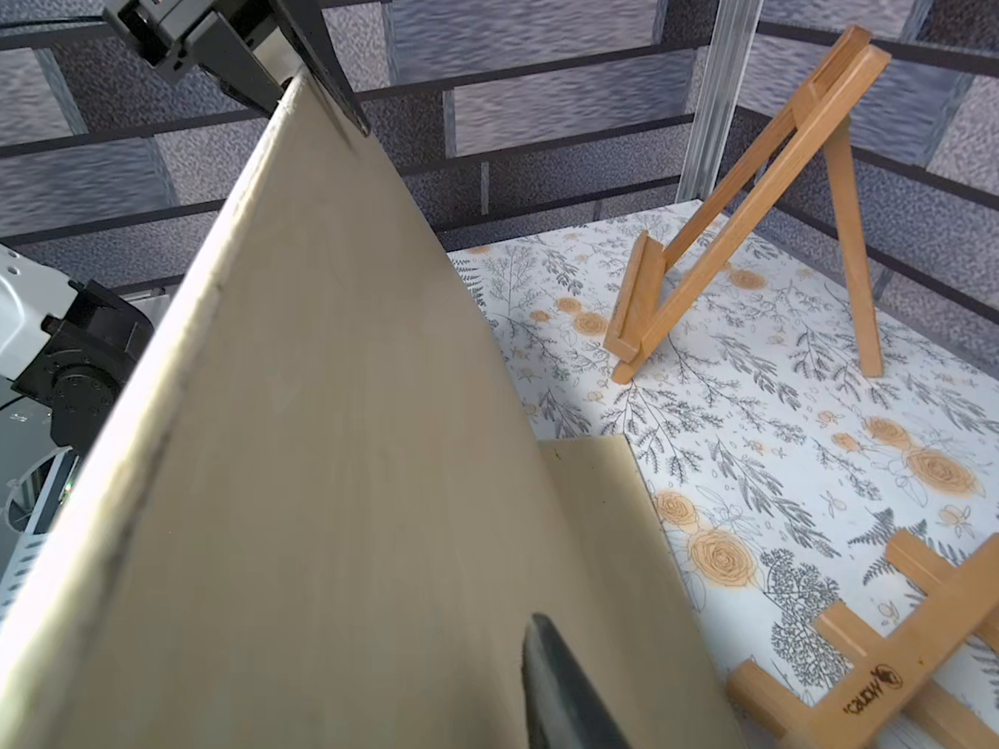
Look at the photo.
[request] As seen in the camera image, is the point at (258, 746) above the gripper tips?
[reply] No.
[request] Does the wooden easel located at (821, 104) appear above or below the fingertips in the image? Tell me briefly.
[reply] The wooden easel located at (821, 104) appears above the fingertips in the image.
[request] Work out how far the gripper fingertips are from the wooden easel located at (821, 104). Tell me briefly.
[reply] Around 0.407 meters, I'd say.
